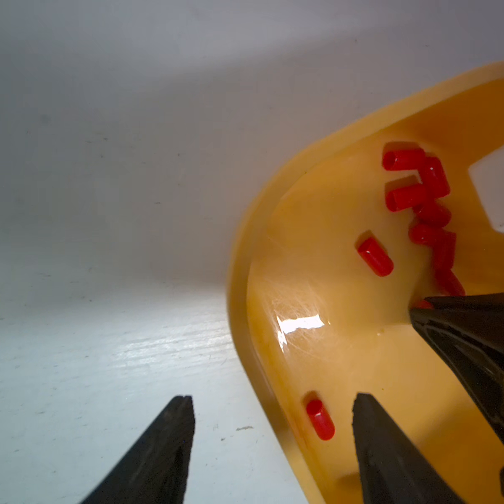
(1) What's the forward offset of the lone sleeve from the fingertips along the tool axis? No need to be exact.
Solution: Approx. 47 mm
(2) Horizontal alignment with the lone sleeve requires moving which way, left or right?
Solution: Right
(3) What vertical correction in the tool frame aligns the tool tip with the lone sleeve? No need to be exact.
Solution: 77 mm down
